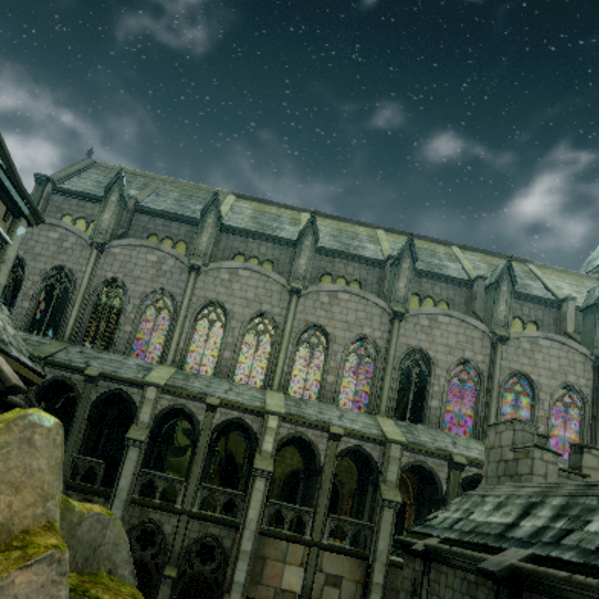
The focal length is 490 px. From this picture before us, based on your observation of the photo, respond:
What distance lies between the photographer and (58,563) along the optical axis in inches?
204

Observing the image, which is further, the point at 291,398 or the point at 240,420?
the point at 291,398

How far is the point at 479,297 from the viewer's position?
34091 mm

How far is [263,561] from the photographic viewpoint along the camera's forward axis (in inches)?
807

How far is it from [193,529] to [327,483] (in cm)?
660

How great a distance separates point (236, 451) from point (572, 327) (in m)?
26.1

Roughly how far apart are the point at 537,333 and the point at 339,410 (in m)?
12.9

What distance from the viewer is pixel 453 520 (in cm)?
1266

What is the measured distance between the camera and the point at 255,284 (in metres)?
29.1

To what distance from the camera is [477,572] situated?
29.6ft

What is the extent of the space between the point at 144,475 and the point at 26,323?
38.8 ft

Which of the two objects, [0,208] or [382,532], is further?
[382,532]

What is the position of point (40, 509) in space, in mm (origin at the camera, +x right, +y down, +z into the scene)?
(-3380, 2735, 5681)

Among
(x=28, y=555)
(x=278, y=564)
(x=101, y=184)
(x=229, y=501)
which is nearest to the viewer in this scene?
(x=28, y=555)

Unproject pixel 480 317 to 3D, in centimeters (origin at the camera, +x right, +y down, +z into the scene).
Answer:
(1100, 139, 3225)

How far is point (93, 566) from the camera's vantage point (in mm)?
6801

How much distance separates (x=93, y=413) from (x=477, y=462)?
18811 millimetres

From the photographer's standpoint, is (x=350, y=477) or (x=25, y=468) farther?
(x=350, y=477)

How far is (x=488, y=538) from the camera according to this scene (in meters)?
10.3

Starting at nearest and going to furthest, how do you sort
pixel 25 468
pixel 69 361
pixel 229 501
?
pixel 25 468 → pixel 69 361 → pixel 229 501

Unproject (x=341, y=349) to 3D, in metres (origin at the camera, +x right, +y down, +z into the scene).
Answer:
(2.27, 3.01, 28.40)

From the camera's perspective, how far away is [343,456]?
2583 cm

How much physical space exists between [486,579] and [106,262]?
82.6ft
